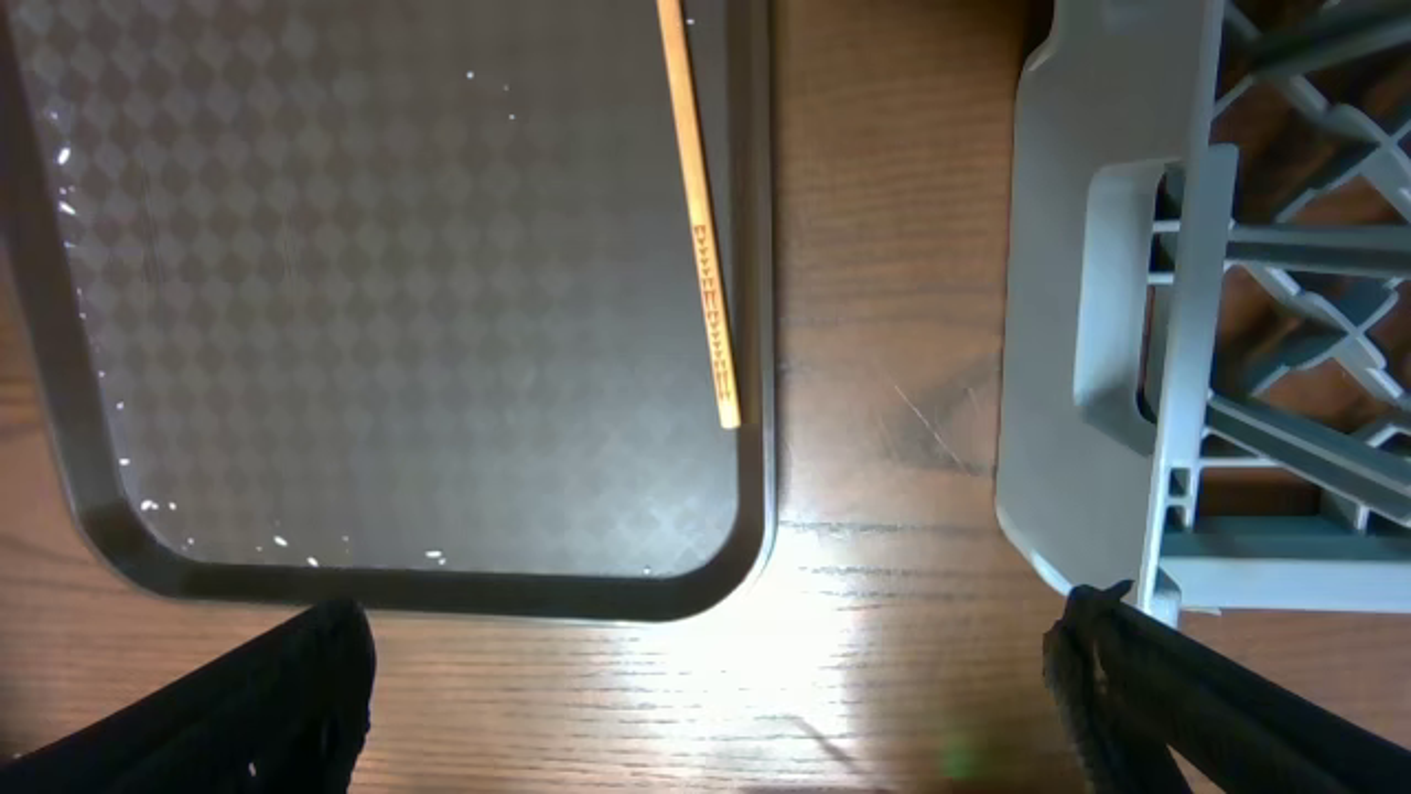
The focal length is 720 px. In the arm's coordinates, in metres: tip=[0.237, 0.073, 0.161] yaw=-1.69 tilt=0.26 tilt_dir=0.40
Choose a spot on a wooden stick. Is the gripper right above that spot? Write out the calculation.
Wooden stick: pixel (717, 287)
Going straight down, the gripper lands at: (762, 395)
Gap right in the image ~ -0.017 m
Gap up in the image ~ 0.039 m
Image right, in the arm's axes = (cos(yaw), sin(yaw)) = (cos(-1.69), sin(-1.69)) = (-0.119, -0.993)
Image up, in the arm's axes = (-sin(yaw), cos(yaw)) = (0.993, -0.119)
Move = gap right * image right + gap up * image up = -0.017 * (-0.119, -0.993) + 0.039 * (0.993, -0.119) = (0.041, 0.012) m
Goal = tip + move = (0.237, 0.073) + (0.041, 0.012) = (0.278, 0.085) m
Distance to move = sqrt(0.041**2 + 0.012**2) = 0.043 m
Lined up (within 0.02 m)? 0.043 >= 0.02, so no
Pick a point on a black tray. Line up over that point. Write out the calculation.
Black tray: pixel (349, 265)
Going straight down, the gripper lands at: (762, 395)
Gap right in the image ~ -0.158 m
Gap up in the image ~ 0.046 m
Image right, in the arm's axes = (cos(yaw), sin(yaw)) = (cos(-1.69), sin(-1.69)) = (-0.119, -0.993)
Image up, in the arm's axes = (-sin(yaw), cos(yaw)) = (0.993, -0.119)
Move = gap right * image right + gap up * image up = -0.158 * (-0.119, -0.993) + 0.046 * (0.993, -0.119) = (0.064, 0.151) m
Goal = tip + move = (0.237, 0.073) + (0.064, 0.151) = (0.301, 0.224) m
Distance to move = sqrt(0.064**2 + 0.151**2) = 0.164 m
Lined up before moving (within 0.02 m)? 0.164 >= 0.02, so no
